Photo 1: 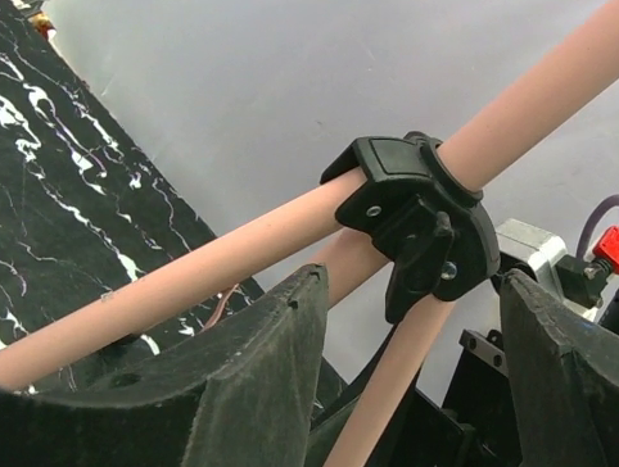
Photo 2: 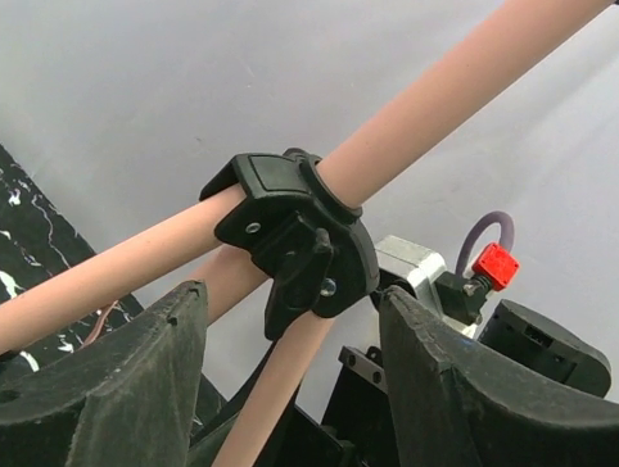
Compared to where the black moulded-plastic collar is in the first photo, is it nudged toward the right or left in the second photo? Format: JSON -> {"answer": "left"}
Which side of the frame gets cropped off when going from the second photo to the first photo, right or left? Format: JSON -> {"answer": "right"}
